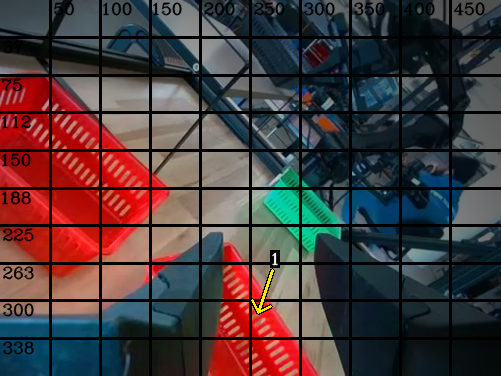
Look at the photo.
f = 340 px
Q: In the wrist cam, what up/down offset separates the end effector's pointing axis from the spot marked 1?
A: Down by 15.4 centimetres.
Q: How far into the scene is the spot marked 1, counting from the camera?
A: Approx. 30.8 centimetres.
